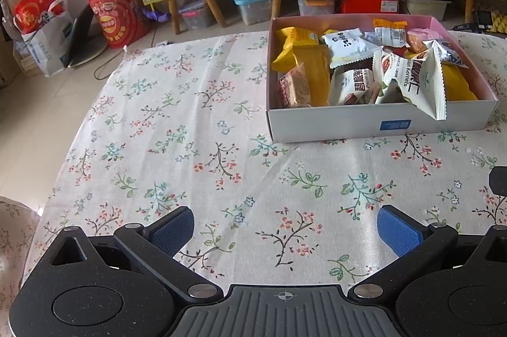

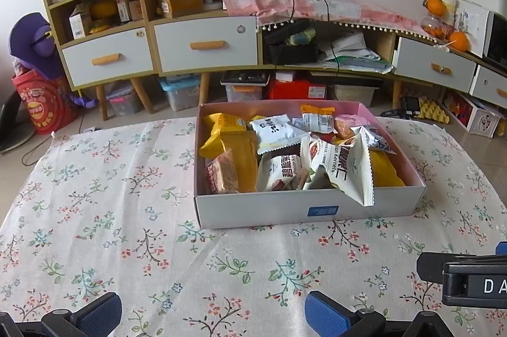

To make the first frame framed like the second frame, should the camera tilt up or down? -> Up
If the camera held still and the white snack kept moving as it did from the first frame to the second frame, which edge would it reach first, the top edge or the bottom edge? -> The bottom edge
